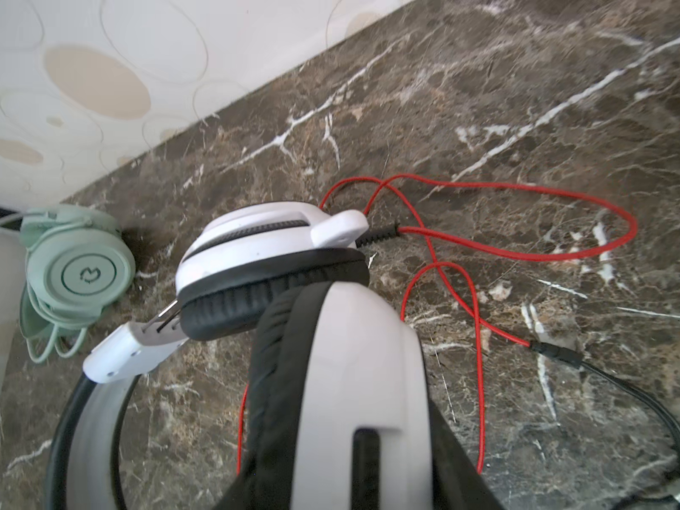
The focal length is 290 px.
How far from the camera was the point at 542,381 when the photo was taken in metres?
0.188

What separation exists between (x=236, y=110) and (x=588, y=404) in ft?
1.560

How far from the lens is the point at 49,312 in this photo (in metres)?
0.373

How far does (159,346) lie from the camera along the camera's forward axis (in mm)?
164

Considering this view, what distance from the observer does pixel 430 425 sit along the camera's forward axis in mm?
68

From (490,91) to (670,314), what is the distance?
204 millimetres

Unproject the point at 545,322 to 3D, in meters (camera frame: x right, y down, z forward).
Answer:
(0.146, 0.045, 0.194)

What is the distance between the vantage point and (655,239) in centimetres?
17.5

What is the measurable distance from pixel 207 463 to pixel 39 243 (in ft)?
1.421

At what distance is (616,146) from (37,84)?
0.628 m

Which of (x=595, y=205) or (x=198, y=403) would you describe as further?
(x=198, y=403)

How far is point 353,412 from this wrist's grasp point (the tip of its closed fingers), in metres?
0.036

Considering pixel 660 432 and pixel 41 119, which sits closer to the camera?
pixel 660 432

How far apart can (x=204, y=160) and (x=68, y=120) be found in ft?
0.689

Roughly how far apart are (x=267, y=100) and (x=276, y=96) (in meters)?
0.014

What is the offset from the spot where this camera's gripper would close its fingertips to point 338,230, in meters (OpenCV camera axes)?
(-0.005, -0.059, 0.029)

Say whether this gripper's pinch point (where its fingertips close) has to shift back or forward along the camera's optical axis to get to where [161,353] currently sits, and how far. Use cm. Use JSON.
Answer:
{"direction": "forward", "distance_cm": 7.4}

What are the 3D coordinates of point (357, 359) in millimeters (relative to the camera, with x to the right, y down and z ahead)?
(5, 24, 71)

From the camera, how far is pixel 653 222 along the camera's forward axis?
177mm

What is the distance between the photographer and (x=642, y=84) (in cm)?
19.5

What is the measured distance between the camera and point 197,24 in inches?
13.12

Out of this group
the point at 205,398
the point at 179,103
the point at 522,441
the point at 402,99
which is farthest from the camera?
the point at 179,103

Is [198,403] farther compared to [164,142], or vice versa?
[164,142]

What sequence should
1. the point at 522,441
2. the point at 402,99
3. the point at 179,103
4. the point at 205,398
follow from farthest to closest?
the point at 179,103 > the point at 205,398 > the point at 402,99 > the point at 522,441

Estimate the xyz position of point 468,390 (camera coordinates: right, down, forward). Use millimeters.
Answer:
(96, 94, 207)

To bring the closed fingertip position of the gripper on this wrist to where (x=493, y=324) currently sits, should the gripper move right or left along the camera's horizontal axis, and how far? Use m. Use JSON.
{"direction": "right", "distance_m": 0.110}

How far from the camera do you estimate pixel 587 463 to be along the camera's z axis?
169mm
